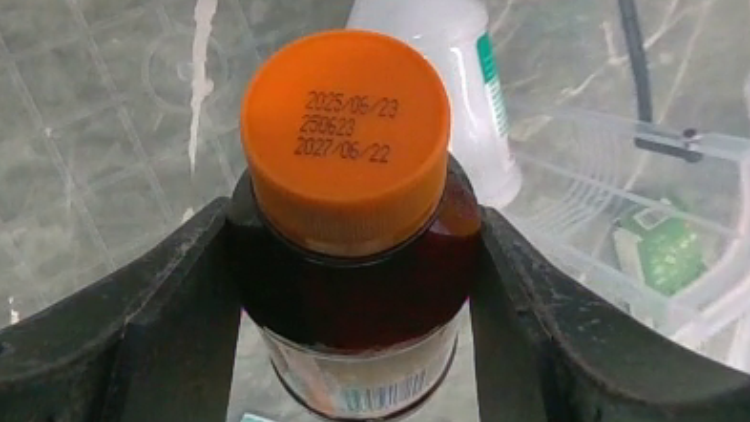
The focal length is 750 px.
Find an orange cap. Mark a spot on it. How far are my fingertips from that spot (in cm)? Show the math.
Where the fingertips would meet: pixel (397, 227), depth ≈ 14.9 cm
Orange cap: pixel (344, 113), depth ≈ 10.1 cm
Ahead = object depth - fingertip depth = 10.1 - 14.9 = -4.8 cm
Right of the fingertips ≈ -0.8 cm
Down from the fingertips ≈ -2.1 cm
Total distance = √(ahead² + right² + down²) = √((-4.8)² + (-0.8)² + (-2.1)²) = 5.3 cm
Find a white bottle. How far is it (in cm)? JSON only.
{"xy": [413, 2], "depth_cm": 21.8}
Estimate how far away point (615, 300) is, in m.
0.189
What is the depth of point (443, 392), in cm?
30.1
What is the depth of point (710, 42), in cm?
18.8
